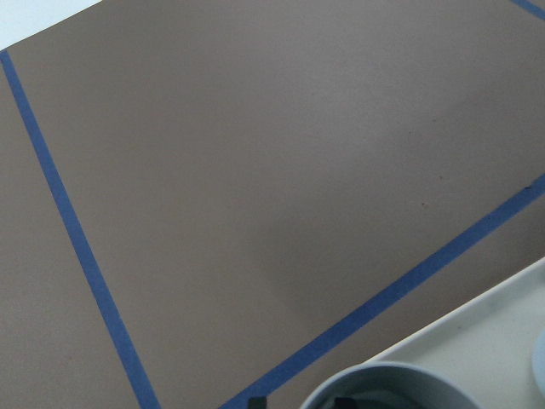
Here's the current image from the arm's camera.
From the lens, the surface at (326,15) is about 36 cm away.
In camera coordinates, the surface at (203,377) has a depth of 23 cm.
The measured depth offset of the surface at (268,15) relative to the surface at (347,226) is 11 cm.
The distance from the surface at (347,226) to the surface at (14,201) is 25 cm.
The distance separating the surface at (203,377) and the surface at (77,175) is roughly 18 cm.
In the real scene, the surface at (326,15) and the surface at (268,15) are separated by 5 cm, point to point.
